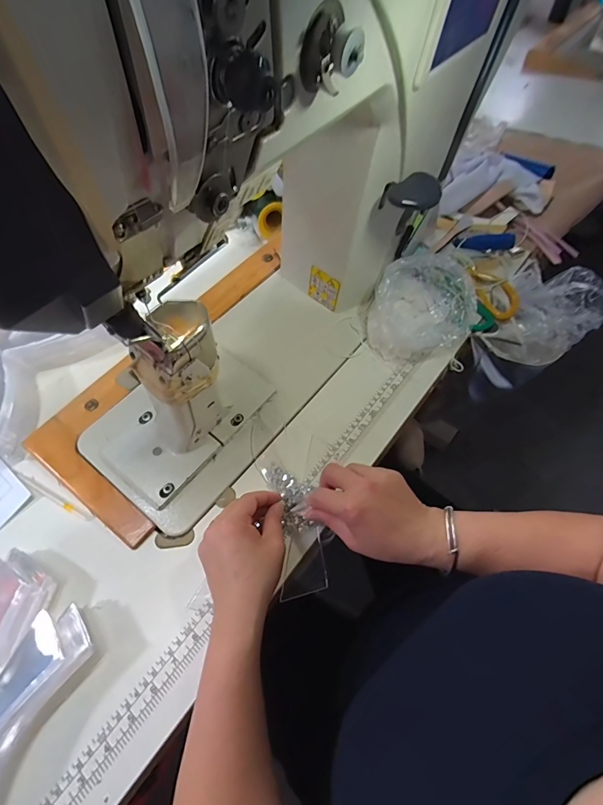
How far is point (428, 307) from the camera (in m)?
0.484
